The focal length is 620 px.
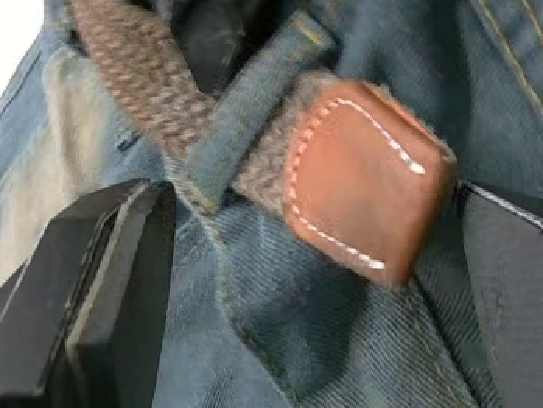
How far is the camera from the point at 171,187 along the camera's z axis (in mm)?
91

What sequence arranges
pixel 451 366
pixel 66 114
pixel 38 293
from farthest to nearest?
pixel 66 114, pixel 451 366, pixel 38 293

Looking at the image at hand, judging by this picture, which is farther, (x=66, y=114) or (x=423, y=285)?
(x=66, y=114)

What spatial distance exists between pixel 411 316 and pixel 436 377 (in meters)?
0.011

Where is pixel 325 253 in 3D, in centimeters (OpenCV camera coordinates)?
(0.9, 0.8, 10.3)

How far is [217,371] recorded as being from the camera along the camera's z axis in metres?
0.151

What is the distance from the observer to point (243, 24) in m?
0.112

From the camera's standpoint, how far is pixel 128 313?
66 millimetres

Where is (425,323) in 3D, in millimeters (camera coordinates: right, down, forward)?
(27, 21, 107)

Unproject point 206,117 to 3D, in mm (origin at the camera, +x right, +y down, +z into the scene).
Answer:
(-12, -16, 116)

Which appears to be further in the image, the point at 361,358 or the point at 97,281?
the point at 361,358

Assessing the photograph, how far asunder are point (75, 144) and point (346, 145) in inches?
6.93

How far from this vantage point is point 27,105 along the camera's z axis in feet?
1.087

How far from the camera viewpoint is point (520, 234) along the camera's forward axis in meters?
0.076

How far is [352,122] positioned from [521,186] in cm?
3.3

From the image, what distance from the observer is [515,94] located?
10.7cm

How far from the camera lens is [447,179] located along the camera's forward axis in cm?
8.8

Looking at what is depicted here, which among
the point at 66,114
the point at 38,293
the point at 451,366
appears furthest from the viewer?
the point at 66,114

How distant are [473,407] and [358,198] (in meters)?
0.039

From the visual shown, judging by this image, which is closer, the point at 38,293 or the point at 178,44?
the point at 38,293

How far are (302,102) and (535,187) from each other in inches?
1.68

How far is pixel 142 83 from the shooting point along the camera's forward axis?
122 millimetres

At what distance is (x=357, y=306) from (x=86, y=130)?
0.163 meters
